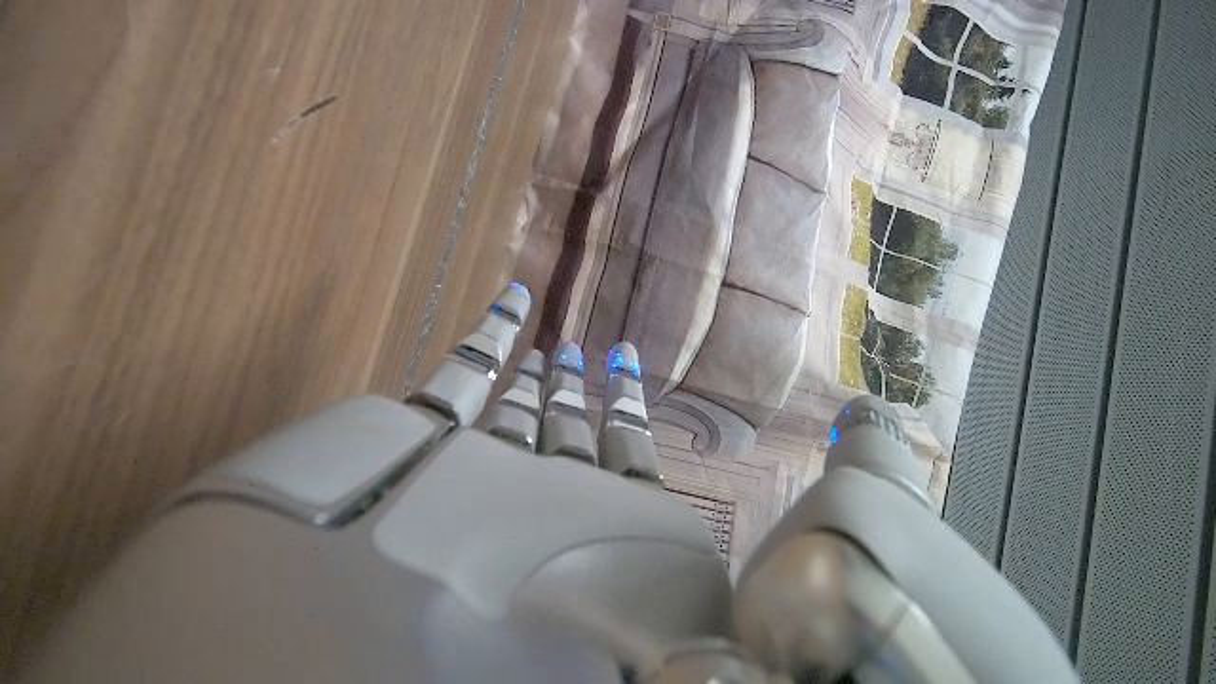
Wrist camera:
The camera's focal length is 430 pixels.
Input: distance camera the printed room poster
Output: 650 mm
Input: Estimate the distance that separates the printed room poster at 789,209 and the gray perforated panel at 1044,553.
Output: 1250 mm
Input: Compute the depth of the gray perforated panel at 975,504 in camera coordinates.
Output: 1259 mm
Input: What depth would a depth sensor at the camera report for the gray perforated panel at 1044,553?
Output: 1157 mm
